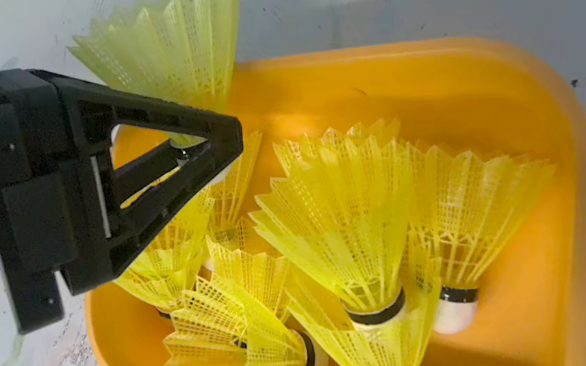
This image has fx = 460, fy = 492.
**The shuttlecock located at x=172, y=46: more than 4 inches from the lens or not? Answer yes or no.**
Yes.

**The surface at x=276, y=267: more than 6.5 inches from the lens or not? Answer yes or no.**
Yes.

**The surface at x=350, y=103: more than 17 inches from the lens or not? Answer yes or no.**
No.

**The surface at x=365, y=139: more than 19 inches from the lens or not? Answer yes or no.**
No.

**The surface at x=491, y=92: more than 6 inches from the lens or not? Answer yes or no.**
Yes.

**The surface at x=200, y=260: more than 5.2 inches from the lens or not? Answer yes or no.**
Yes.

